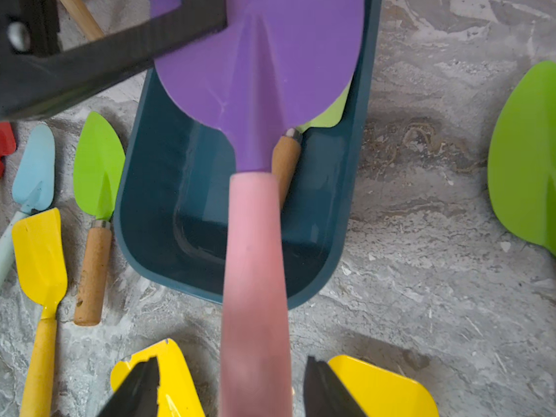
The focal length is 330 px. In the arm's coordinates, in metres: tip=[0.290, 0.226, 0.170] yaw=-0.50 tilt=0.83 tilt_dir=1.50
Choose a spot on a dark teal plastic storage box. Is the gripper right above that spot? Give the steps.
Dark teal plastic storage box: at (322, 216)
Where the gripper would land: (235, 378)
Offset right in the image: about 0.001 m
Offset up in the image: about 0.073 m
Image right, in the arm's axes = (cos(yaw), sin(yaw)) = (cos(-0.50), sin(-0.50)) = (0.878, -0.479)
Image up, in the arm's axes = (-sin(yaw), cos(yaw)) = (0.479, 0.878)
Move = offset right * image right + offset up * image up = 0.001 * (0.878, -0.479) + 0.073 * (0.479, 0.878) = (0.036, 0.064) m
Goal = tip + move = (0.290, 0.226) + (0.036, 0.064) = (0.326, 0.290) m
Length of the move = sqrt(0.036^2 + 0.064^2) = 0.073 m
Lined up (within 0.02 m)? 0.073 >= 0.02, so no
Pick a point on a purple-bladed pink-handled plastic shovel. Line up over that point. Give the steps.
Purple-bladed pink-handled plastic shovel: at (260, 27)
Where the gripper would land: (235, 378)
Offset right in the image: about 0.011 m
Offset up in the image: about 0.105 m
Image right, in the arm's axes = (cos(yaw), sin(yaw)) = (cos(-0.50), sin(-0.50)) = (0.878, -0.479)
Image up, in the arm's axes = (-sin(yaw), cos(yaw)) = (0.479, 0.878)
Move = offset right * image right + offset up * image up = 0.011 * (0.878, -0.479) + 0.105 * (0.479, 0.878) = (0.060, 0.087) m
Goal = tip + move = (0.290, 0.226) + (0.060, 0.087) = (0.350, 0.313) m
Length of the move = sqrt(0.060^2 + 0.087^2) = 0.106 m
Lined up before moving (within 0.02 m)? 0.106 >= 0.02, so no
